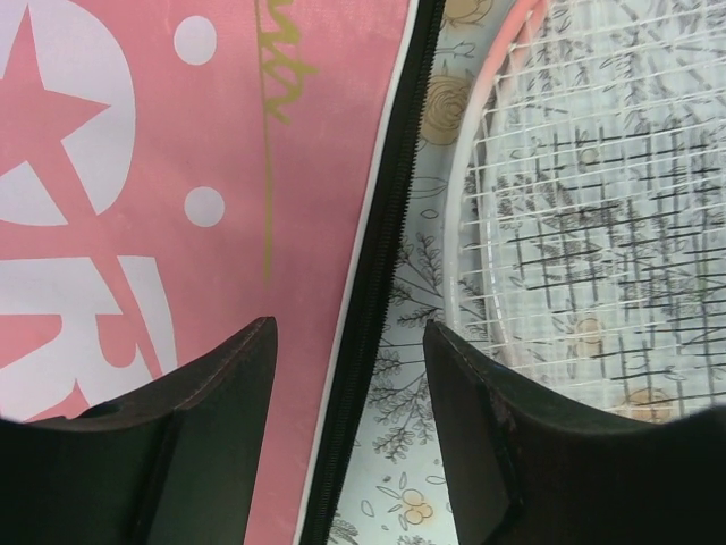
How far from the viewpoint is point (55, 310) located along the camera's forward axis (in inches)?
8.16

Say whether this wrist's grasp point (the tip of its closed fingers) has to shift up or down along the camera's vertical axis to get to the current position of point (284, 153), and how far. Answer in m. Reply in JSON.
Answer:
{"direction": "up", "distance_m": 0.063}

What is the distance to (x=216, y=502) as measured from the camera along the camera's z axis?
89mm

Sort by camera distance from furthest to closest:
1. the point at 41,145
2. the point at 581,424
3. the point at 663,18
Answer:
the point at 41,145, the point at 663,18, the point at 581,424

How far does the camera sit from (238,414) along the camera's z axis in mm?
105

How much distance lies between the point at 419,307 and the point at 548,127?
0.08 meters

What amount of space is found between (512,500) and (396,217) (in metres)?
0.11

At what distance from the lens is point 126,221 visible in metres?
0.18

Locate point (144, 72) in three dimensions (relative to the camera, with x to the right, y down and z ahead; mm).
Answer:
(-80, -78, 169)

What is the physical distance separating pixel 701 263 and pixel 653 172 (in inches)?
1.48

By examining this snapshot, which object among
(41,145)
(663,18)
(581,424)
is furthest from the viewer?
(41,145)

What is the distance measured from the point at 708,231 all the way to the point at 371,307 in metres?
0.12

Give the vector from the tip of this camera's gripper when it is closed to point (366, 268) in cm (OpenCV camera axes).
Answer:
(0.6, -2.1, 1.7)

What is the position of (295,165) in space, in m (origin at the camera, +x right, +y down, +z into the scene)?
(-0.021, -0.041, 0.162)

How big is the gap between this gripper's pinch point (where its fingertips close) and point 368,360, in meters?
0.04

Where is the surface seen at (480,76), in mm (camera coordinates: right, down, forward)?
(43, -68, 150)

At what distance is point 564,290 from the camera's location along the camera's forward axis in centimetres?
17.0

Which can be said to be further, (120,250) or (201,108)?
(120,250)

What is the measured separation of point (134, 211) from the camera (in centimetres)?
18.2

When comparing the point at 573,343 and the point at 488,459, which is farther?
the point at 573,343

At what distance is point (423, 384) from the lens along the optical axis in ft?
0.63

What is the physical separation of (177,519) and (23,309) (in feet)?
0.64

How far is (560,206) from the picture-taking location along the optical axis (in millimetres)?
165

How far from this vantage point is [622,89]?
0.510ft

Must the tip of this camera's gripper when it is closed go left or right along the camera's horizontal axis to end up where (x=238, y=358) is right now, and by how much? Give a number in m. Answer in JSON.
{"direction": "left", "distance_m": 0.027}

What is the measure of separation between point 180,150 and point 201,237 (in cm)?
3.5
